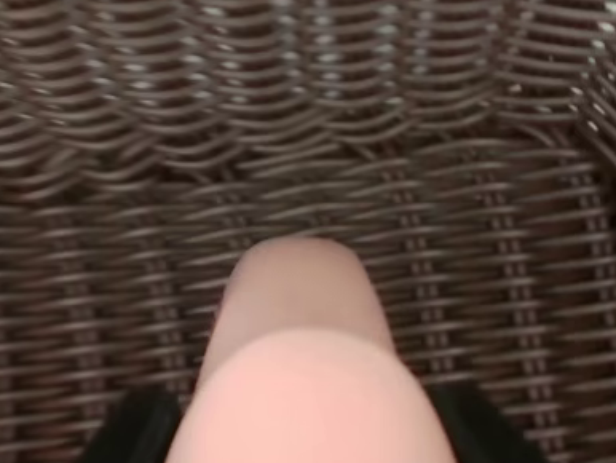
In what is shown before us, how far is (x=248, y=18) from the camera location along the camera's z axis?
23.3 cm

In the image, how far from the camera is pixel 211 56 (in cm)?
24.6

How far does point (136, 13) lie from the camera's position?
0.22m

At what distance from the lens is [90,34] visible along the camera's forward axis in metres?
0.23
